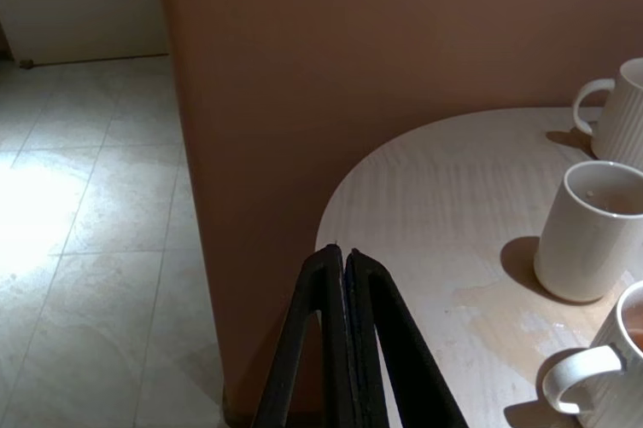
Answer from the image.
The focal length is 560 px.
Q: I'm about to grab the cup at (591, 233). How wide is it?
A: 6.7cm
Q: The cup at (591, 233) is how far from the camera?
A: 41.0cm
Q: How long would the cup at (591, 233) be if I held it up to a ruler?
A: 11.8cm
